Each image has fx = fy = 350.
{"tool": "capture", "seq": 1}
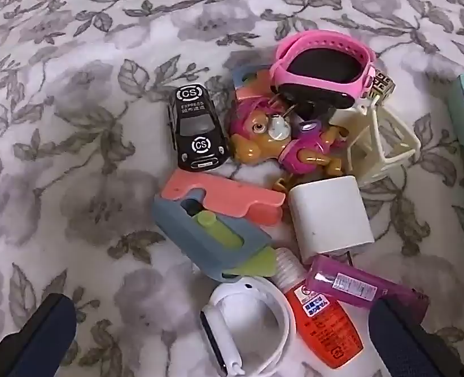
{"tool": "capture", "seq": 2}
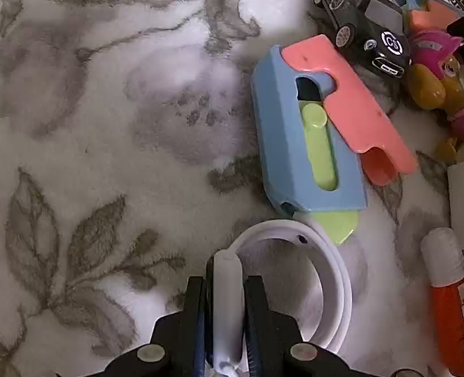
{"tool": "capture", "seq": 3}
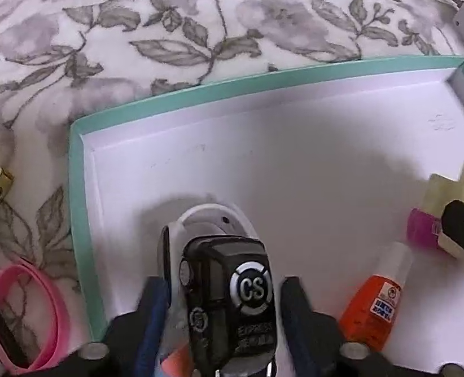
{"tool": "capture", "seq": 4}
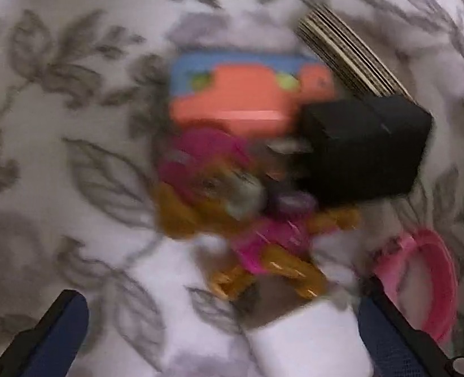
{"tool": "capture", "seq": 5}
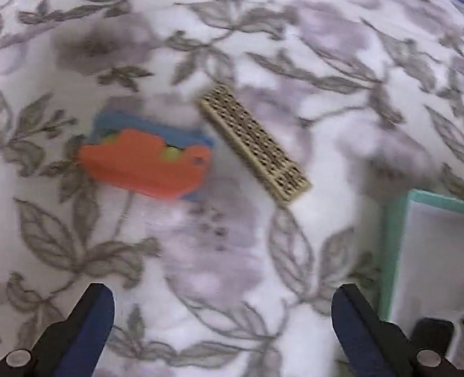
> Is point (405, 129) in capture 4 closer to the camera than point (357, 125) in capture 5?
Yes.
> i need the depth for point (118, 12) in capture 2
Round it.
14cm.
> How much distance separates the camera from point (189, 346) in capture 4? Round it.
13cm.
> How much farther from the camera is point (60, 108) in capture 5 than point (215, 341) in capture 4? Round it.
7cm.
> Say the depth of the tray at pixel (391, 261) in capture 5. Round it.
17cm.
